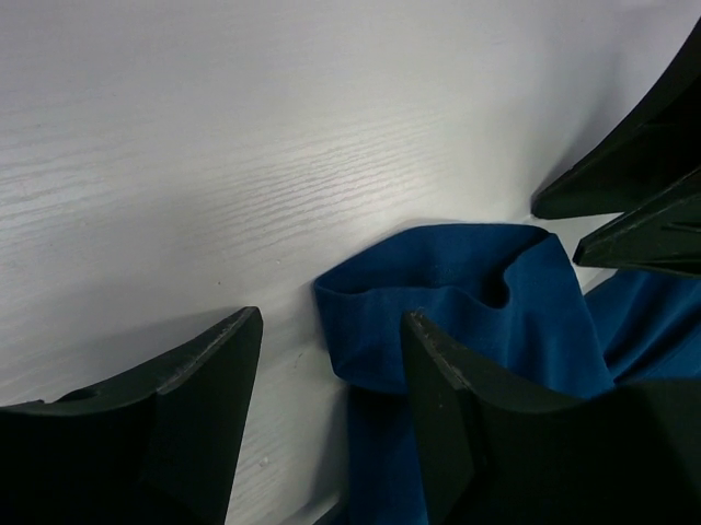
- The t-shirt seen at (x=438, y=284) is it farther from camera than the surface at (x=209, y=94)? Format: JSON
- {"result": true}
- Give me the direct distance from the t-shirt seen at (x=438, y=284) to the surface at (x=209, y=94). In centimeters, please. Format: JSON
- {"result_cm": 12}
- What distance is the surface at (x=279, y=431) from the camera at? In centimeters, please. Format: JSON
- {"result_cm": 16}
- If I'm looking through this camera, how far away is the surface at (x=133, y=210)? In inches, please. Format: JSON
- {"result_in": 5}
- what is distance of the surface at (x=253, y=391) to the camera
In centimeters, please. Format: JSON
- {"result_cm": 15}
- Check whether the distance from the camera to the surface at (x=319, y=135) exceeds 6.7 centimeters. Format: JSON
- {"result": true}
